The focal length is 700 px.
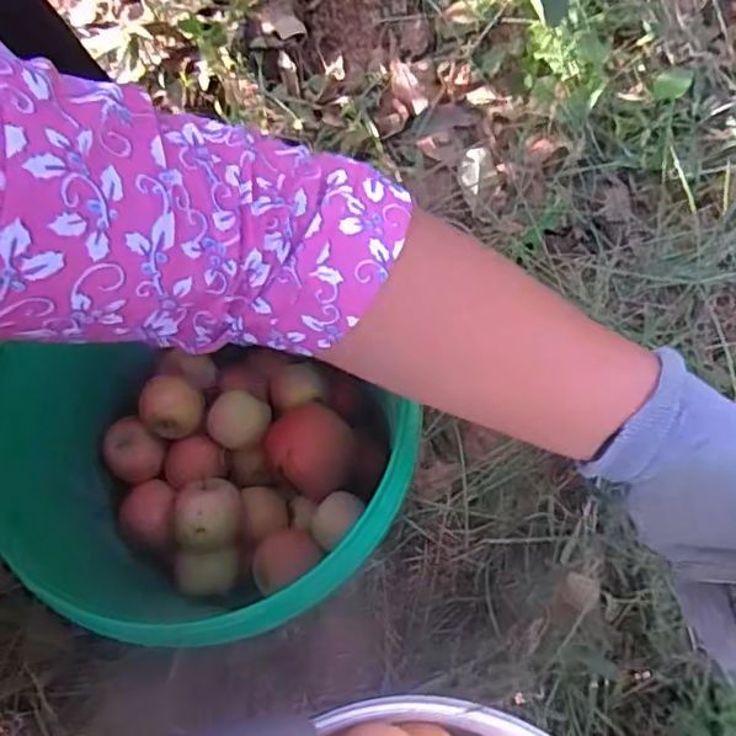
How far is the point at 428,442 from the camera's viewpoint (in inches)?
25.93

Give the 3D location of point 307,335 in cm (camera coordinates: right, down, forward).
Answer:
(-2.7, -1.4, 30.4)

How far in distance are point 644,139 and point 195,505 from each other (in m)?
0.576

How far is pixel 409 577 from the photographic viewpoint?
0.599 metres

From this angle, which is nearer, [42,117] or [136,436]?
[42,117]

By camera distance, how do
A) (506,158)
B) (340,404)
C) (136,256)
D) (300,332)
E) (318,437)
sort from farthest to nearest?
(506,158) → (340,404) → (318,437) → (300,332) → (136,256)

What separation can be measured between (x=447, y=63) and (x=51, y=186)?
2.218ft

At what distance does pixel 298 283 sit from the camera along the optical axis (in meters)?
0.282

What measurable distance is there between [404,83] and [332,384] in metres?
0.362

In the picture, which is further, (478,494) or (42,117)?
(478,494)

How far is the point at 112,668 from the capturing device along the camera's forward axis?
0.570 metres

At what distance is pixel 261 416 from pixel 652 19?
1.940ft

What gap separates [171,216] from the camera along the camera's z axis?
8.95 inches

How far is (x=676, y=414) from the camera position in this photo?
0.995ft

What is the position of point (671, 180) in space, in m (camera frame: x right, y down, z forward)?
(0.299, -0.185, 0.687)

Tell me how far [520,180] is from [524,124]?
0.230 ft

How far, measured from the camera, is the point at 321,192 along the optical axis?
0.280 metres

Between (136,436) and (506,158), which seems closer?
(136,436)

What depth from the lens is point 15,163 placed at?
187mm

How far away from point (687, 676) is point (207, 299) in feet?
1.488

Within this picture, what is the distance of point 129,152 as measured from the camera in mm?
222

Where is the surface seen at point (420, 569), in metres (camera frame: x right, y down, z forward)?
(0.045, 0.174, 0.602)

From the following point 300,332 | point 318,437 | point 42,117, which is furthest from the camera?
point 318,437
